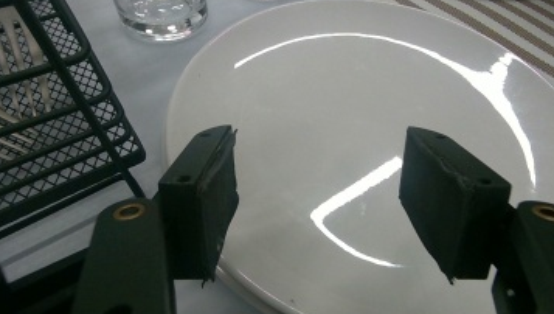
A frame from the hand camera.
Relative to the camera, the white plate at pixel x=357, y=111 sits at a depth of 19 centimeters.
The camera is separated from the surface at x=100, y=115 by 18 centimeters.
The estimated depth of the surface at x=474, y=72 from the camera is 20 centimeters.
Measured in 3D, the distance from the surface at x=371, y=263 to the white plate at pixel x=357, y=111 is 9 centimeters.
